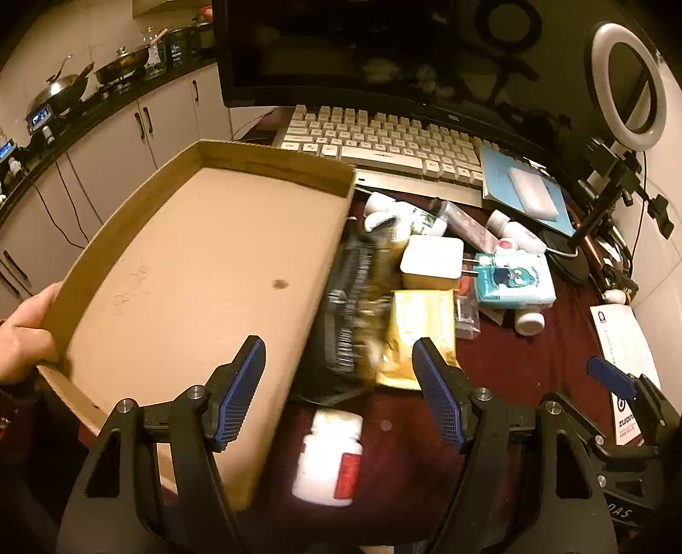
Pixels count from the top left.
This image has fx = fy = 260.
> Distance of the point at [119, 346] from the lens?
[A] 152 mm
[B] 73 mm
A
> hey which is further back, the white charger seen at [431, 262] or the yellow packet seen at [425, 313]
[A] the white charger
[B] the yellow packet
A
> When you look at this photo, can you tell me which of the two, the red label seen at [347, 477] or the shallow cardboard tray seen at [205, 264], is positioned farther away from the camera that took it?
[A] the red label
[B] the shallow cardboard tray
B
> Is the camera closer to the point at [390, 495] than to the teal tissue pack seen at [514, 277]?
[A] Yes
[B] No
A
> distance camera the point at [147, 229]
[A] 220 mm
[B] 362 mm
A
> Give the 3D distance separating the shallow cardboard tray seen at [205, 264] and the teal tissue pack seen at [514, 277].
[A] 270 mm
[B] 145 mm
A
> Which is nearest the camera out of the point at [240, 398] and the blurred black packet seen at [354, 307]?
[A] the point at [240, 398]
[B] the blurred black packet seen at [354, 307]
A
> Compare the point at [166, 471] with the point at [502, 217]: which one is closer to the camera?
[A] the point at [502, 217]
[B] the point at [166, 471]
B
